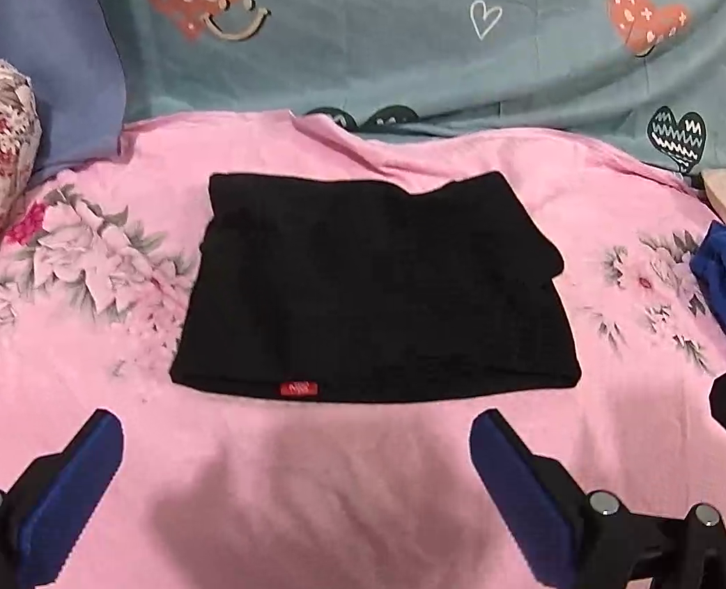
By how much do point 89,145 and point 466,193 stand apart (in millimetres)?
370

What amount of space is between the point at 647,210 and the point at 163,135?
58.1cm

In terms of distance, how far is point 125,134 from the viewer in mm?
394

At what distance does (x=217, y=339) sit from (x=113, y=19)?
0.45 metres

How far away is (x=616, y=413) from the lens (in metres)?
0.29

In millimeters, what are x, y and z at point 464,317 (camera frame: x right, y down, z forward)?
(70, 15, 290)

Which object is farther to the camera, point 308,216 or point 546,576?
point 308,216

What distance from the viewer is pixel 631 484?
0.24 meters

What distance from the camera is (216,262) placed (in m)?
0.27

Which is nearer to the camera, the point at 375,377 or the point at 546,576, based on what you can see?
the point at 546,576

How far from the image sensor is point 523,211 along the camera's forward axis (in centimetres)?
32.8

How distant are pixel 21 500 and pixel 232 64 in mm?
514

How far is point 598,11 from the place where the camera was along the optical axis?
42.3 cm

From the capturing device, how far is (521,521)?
85 mm

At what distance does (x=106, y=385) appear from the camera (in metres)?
0.23

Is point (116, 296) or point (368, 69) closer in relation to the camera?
point (116, 296)

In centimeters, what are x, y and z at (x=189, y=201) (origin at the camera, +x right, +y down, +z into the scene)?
(-15.2, -8.4, 35.4)

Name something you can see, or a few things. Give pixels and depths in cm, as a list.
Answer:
- pink sheet (295,580): 17.9 cm
